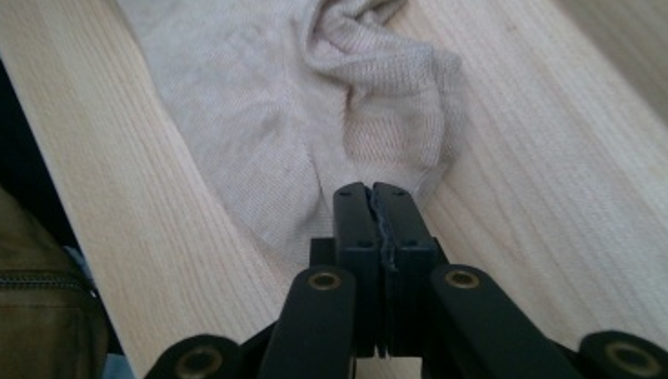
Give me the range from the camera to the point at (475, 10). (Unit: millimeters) ~127 millimeters
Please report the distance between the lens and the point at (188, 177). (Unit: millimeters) ~133 millimeters
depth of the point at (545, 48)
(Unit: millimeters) ~122 millimeters
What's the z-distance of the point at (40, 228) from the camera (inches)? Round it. ~8 inches
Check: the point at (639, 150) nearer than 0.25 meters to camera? yes
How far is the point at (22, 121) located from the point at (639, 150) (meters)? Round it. ~0.31 meters
